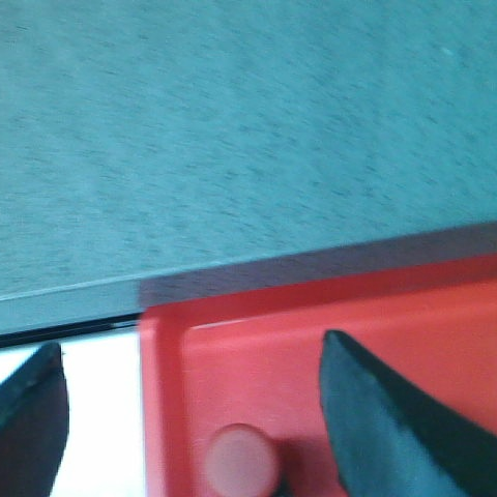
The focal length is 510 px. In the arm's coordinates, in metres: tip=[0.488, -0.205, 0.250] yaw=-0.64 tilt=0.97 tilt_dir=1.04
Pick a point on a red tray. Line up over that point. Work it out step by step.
Red tray: pixel (228, 359)
Going straight down, the gripper lands at: (258, 486)
Error right in the picture ≈ -0.018 m
Error up in the picture ≈ 0.090 m
Picture right, in the arm's axes = (cos(yaw), sin(yaw)) = (cos(-0.64), sin(-0.64)) = (0.802, -0.597)
Picture up, in the arm's axes = (-sin(yaw), cos(yaw)) = (0.597, 0.802)
Move = error right · picture right + error up · picture up = -0.018 · (0.802, -0.597) + 0.090 · (0.597, 0.802) = (0.039, 0.083) m
Target = tip + move = (0.488, -0.205) + (0.039, 0.083) = (0.527, -0.122) m
Distance to move = √(0.039² + 0.083²) = 0.092 m
Lined up before moving (within 0.02 m)? 0.092 ≥ 0.02, so no
